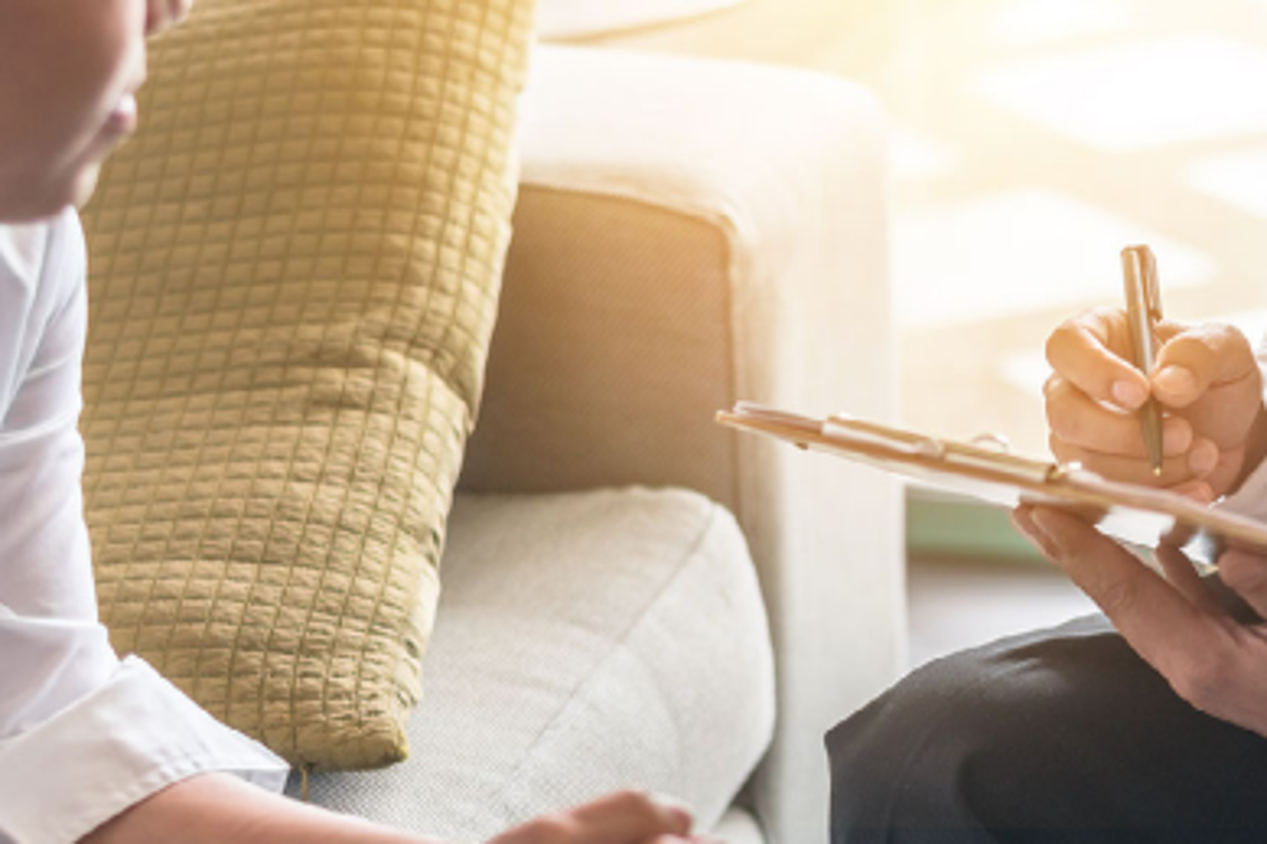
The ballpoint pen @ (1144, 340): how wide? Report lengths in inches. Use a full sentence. From the image, the width of the ballpoint pen @ (1144, 340) is estimated at 0.3 inches.
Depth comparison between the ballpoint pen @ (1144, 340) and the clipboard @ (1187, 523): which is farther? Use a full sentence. As for the ballpoint pen @ (1144, 340) and the clipboard @ (1187, 523), the farther away is the ballpoint pen.
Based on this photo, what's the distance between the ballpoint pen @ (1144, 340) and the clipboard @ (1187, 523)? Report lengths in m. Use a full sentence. The distance separating the ballpoint pen @ (1144, 340) and the clipboard @ (1187, 523) is roughly 0.209 metres.
